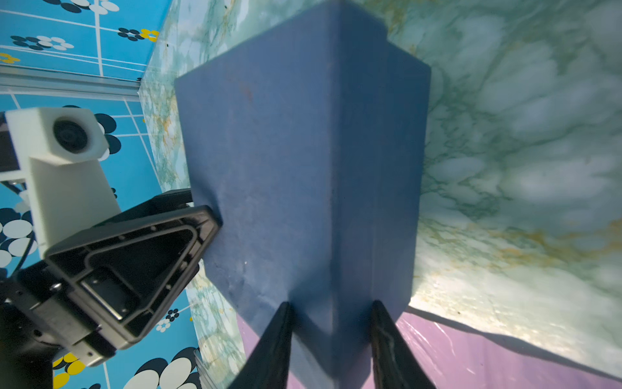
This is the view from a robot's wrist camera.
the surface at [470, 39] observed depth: 3.7 inches
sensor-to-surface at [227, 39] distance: 8.7 inches
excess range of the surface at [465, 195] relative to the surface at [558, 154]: 0.9 inches
